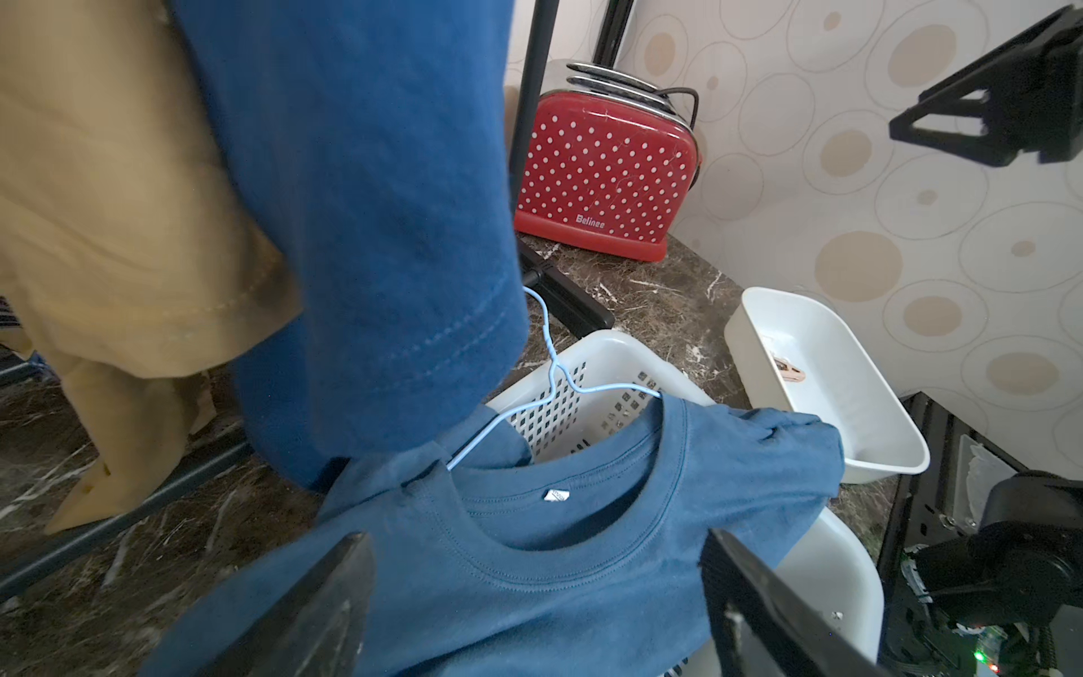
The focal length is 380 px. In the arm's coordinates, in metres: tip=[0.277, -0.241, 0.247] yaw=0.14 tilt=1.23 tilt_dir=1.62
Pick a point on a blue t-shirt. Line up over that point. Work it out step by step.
Blue t-shirt: at (557, 587)
Where the gripper would land: (477, 636)
Gap right in the image: about 0.044 m
Gap up in the image: about 0.022 m
Image right, in the arm's axes = (cos(yaw), sin(yaw)) = (cos(0.14), sin(0.14)) = (0.990, 0.140)
Image up, in the arm's axes = (-sin(yaw), cos(yaw)) = (-0.140, 0.990)
Move = gap right * image right + gap up * image up = 0.044 * (0.990, 0.140) + 0.022 * (-0.140, 0.990) = (0.040, 0.028) m
New position = tip + move = (0.277, -0.241) + (0.040, 0.028) = (0.317, -0.213) m
Distance to move = sqrt(0.040^2 + 0.028^2) = 0.049 m
Lined up to begin with (within 0.02 m)? 0.049 >= 0.02, so no
